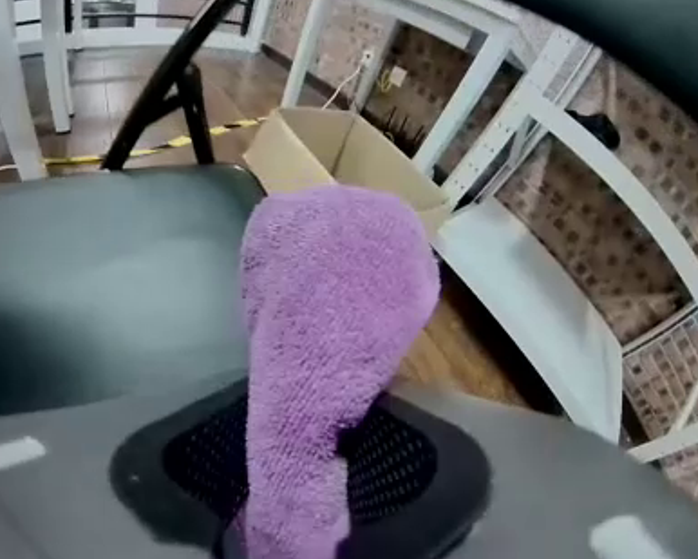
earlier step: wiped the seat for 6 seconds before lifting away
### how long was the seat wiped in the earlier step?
the seat was wiped for 6 seconds.

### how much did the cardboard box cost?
can't tell from the photo

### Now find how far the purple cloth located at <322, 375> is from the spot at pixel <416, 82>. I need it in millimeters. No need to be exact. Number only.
1523

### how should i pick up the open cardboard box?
support it from underneath with both hands

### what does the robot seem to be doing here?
holding or moving a purple cloth

